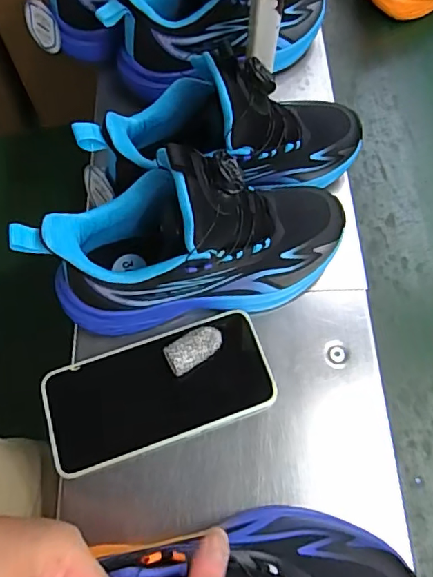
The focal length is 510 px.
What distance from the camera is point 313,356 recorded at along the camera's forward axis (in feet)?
1.324

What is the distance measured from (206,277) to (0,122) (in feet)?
3.689

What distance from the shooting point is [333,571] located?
0.303 m

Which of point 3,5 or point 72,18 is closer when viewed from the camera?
point 72,18

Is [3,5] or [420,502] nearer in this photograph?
[420,502]

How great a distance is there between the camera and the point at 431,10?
56.7cm

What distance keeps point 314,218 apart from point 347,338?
10.1 centimetres

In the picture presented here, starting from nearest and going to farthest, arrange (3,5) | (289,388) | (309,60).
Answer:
(289,388), (309,60), (3,5)

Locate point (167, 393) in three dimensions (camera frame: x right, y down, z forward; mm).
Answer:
(-35, 76, 381)

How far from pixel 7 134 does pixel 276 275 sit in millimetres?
1166

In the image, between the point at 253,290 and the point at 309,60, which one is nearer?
the point at 253,290

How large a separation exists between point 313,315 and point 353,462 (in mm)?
112

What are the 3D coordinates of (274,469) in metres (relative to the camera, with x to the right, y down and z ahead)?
(0.042, 0.127, 0.373)

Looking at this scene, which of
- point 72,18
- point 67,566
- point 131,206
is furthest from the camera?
point 72,18

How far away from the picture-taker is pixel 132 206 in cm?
35.6

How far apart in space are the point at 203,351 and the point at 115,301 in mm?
75

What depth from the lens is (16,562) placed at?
22.1 centimetres

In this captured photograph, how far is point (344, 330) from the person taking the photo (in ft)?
1.349

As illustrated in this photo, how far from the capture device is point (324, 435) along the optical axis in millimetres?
380

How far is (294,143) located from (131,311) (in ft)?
0.587

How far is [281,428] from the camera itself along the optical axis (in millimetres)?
383

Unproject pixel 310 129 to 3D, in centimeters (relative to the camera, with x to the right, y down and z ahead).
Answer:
(7.8, -13.3, 41.1)

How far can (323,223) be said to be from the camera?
0.388 meters
